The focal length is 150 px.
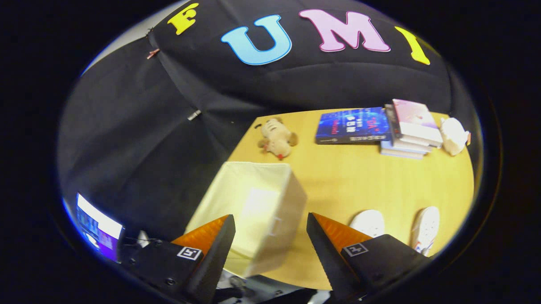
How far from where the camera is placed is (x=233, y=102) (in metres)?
0.91

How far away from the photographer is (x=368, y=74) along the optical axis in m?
0.46

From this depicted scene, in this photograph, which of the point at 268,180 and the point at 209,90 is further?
the point at 209,90

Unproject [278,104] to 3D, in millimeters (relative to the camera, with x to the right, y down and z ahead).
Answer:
(47, -318, 808)

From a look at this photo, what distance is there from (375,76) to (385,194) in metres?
0.58

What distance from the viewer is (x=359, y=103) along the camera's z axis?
0.60m

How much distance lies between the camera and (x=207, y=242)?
7.9cm

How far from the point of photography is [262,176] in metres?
0.36

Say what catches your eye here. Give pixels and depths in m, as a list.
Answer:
- cream storage box (254, 211): 0.406 m
- wooden table (361, 179): 0.350 m
- plush toy (276, 137): 0.565 m

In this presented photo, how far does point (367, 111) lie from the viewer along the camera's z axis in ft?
1.50

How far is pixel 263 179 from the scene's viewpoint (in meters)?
0.38

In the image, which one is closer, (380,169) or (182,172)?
(380,169)

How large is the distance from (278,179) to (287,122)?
472 mm

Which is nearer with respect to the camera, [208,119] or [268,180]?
[268,180]

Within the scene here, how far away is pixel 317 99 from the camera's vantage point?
0.69 metres

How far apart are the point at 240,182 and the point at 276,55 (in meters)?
0.66

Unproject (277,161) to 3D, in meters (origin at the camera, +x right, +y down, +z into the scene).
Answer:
(0.026, 0.042, 0.552)

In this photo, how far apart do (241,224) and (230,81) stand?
33.24 inches
